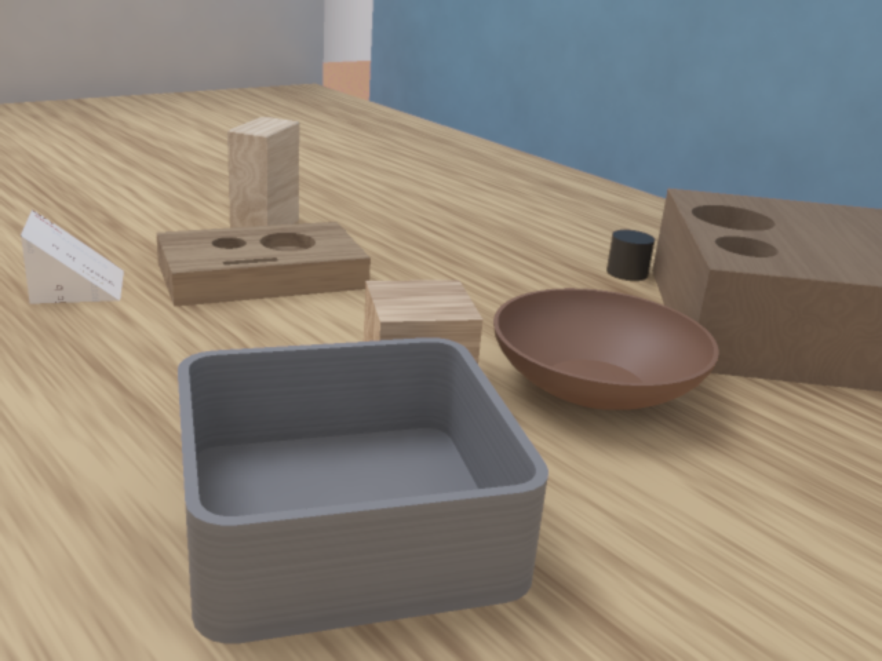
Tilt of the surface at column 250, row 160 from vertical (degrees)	0
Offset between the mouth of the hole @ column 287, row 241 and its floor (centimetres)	1.0
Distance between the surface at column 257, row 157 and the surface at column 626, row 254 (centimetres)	25.4
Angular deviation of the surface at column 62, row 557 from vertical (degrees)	90
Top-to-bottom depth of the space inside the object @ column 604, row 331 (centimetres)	2.9
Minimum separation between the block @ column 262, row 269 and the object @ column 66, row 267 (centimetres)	2.2
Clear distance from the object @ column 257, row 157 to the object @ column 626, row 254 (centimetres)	22.8
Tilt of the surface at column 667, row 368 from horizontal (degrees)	35
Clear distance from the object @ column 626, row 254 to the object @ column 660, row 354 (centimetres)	10.8
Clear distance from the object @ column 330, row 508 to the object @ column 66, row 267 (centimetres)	16.9
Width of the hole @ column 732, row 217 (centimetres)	5.0
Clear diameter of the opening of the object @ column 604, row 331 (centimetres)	10.7
